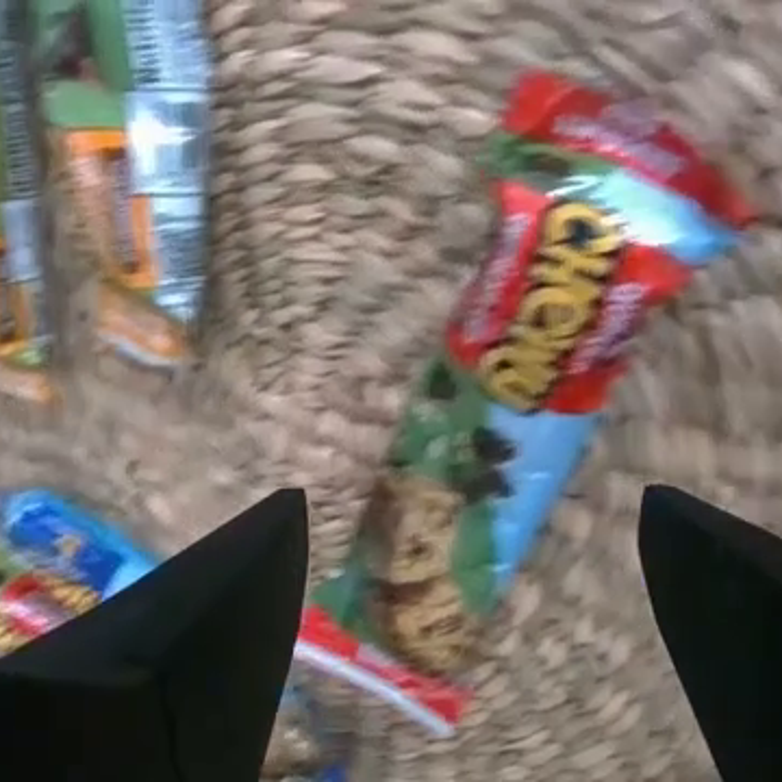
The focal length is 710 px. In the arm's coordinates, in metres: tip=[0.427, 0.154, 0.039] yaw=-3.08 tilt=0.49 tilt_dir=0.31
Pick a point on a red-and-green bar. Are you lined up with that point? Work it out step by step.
Red-and-green bar: pixel (518, 413)
Where the gripper would land: (525, 436)
Error right in the image ≈ -0.002 m
Error up in the image ≈ 0.004 m
Image right, in the arm's axes = (cos(yaw), sin(yaw)) = (cos(-3.08), sin(-3.08)) = (-0.998, -0.062)
Image up, in the arm's axes = (-sin(yaw), cos(yaw)) = (0.062, -0.998)
Move = error right × image right + error up × image up = -0.002 × (-0.998, -0.062) + 0.004 × (0.062, -0.998) = (0.002, -0.004) m
Goal = tip + move = (0.427, 0.154) + (0.002, -0.004) = (0.429, 0.150) m
Length of the move = √(0.002² + (-0.004)²) = 0.004 m
Lined up (within 0.02 m)? 0.004 < 0.02, so yes
